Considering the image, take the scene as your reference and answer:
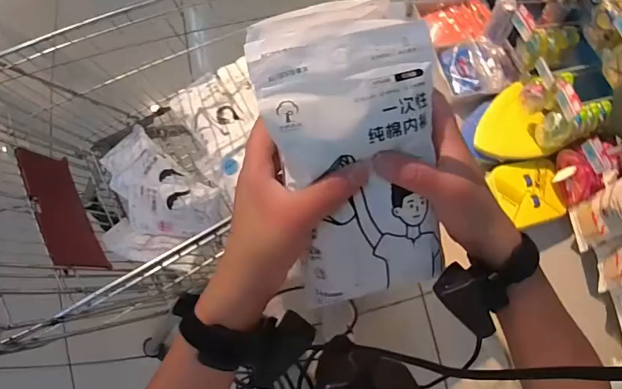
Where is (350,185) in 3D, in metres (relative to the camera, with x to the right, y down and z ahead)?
(0.027, -0.006, 0.319)

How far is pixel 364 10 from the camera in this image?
0.333 metres

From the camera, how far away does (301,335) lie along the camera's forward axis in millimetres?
356

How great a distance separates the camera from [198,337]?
0.322 meters

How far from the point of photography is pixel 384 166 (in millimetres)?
328

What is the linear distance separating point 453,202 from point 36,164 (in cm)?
81.4

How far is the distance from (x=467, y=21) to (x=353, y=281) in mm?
1462

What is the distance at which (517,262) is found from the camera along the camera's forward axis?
33.6cm

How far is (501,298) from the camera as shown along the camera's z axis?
1.122 feet

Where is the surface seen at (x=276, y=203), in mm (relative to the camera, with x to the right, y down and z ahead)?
(-24, 6, 316)

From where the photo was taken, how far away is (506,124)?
51.30 inches

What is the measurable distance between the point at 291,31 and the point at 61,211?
0.677 metres

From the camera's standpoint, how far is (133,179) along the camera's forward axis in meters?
0.964

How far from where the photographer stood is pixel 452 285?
0.337 m

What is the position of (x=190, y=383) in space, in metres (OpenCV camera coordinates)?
(-0.089, 0.147, 0.324)
